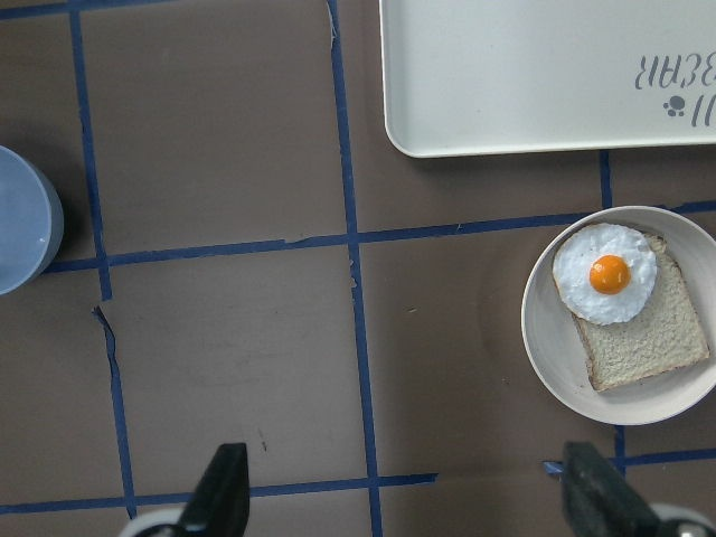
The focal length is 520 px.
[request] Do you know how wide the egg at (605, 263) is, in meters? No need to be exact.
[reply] approx. 0.09 meters
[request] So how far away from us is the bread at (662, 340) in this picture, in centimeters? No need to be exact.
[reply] approx. 47 centimeters
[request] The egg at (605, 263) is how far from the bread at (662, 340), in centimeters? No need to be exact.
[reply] approx. 9 centimeters
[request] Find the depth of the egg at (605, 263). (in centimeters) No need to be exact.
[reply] approx. 45 centimeters
